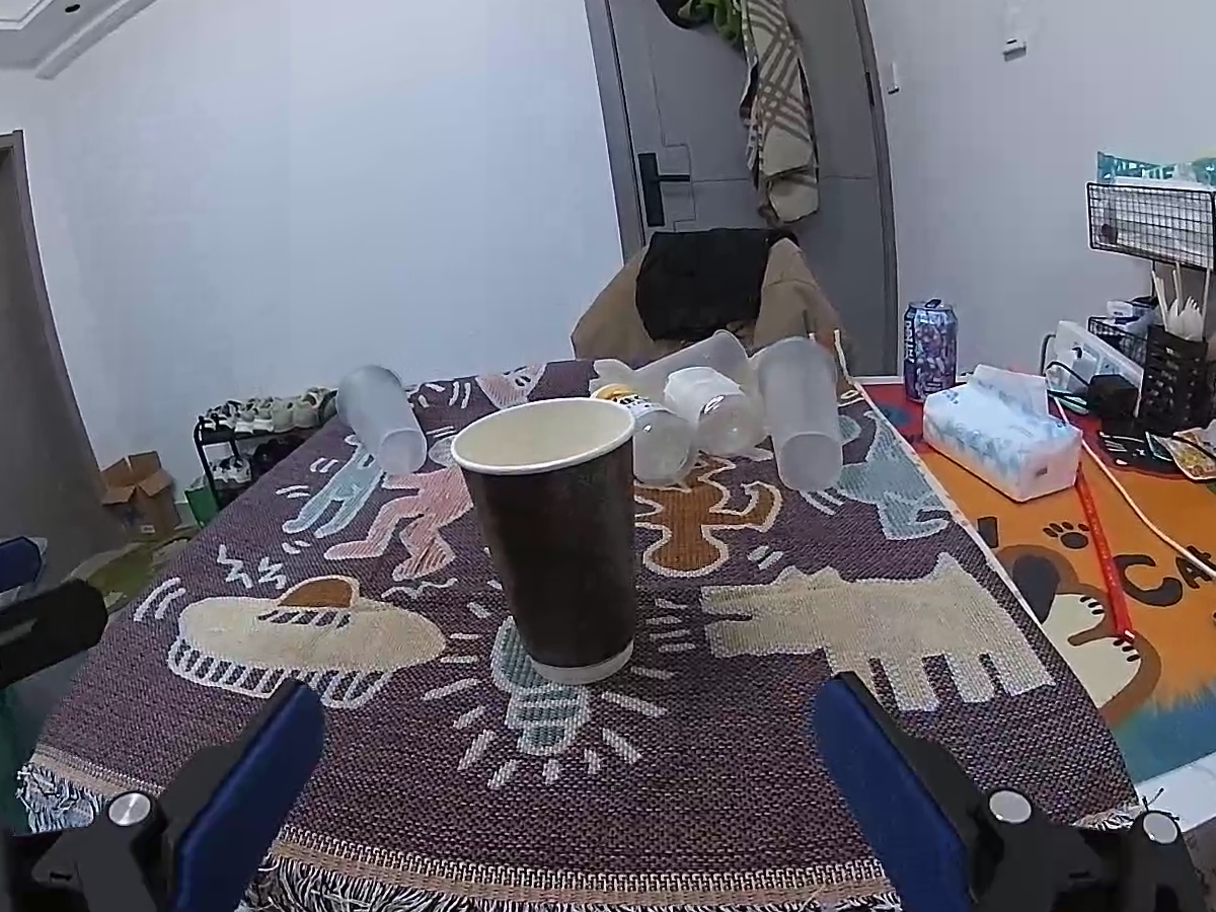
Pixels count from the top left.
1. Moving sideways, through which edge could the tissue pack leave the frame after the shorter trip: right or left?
right
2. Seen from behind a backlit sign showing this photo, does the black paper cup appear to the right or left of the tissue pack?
right
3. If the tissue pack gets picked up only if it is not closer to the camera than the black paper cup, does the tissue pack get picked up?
yes
